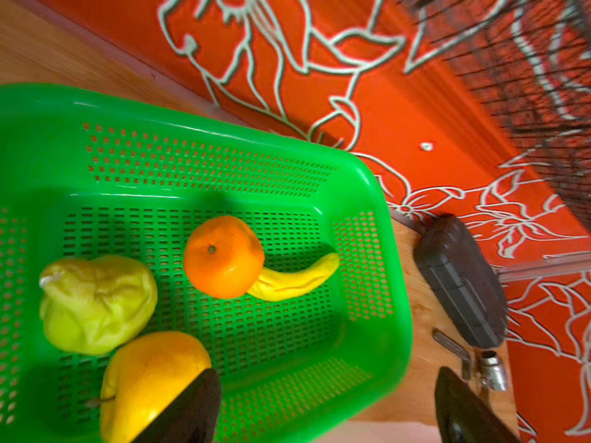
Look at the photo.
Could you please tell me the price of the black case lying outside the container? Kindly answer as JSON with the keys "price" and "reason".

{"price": null, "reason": "The price can't be told from the photo."}

how much left or right till im lined up with the green fruit at pixel column 97, row 302

5.9in left, roughly.

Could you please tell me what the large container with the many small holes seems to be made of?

It looks like plastic.

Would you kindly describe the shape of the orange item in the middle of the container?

Round, like a ball.

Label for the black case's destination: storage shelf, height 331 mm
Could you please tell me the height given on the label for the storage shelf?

331 mm

